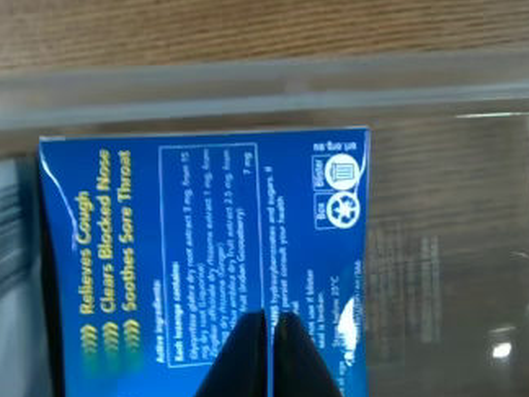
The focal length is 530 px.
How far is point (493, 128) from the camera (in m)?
0.17
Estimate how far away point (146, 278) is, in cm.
12.2
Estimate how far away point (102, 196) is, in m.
0.12
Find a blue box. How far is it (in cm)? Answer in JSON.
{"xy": [206, 224], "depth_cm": 12.3}
